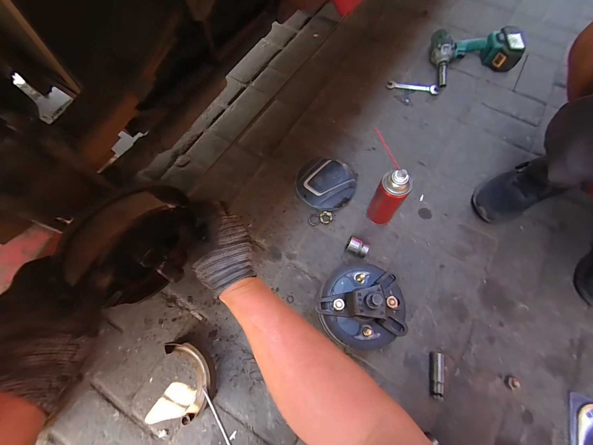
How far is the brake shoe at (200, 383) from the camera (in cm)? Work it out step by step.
Opposite edges: (171, 342), (189, 423)
Physical span parallel to the image plane: about 15.6 cm
Span in pixels = sqrt((189 - 171)^2 + (423 - 342)^2) = 83 px
Focal length: about 260 px
Distance = focal length * physical span / span in pixels = 260 * 15.6 / 83 = 48.9 cm
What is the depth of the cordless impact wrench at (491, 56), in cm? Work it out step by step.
Opposite edges: (430, 60), (524, 36)
Physical span parallel to the image plane: about 29.5 cm
Span in pixels = sqrt((524 - 430)^2 + (60 - 36)^2) = 97 px
Distance = focal length * physical span / span in pixels = 260 * 29.5 / 97 = 79.1 cm
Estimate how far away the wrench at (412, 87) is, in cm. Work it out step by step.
Opposite edges: (387, 83), (439, 90)
Physical span parallel to the image plane: about 16.0 cm
Span in pixels = sqrt((439 - 387)^2 + (90 - 83)^2) = 52 px
Distance = focal length * physical span / span in pixels = 260 * 16.0 / 52 = 80.0 cm
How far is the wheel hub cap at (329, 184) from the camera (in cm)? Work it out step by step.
Opposite edges: (295, 184), (356, 184)
Physical span parallel to the image plane: about 15.3 cm
Span in pixels = 356 - 295 = 61 px
Distance = focal length * physical span / span in pixels = 260 * 15.3 / 61 = 65.2 cm
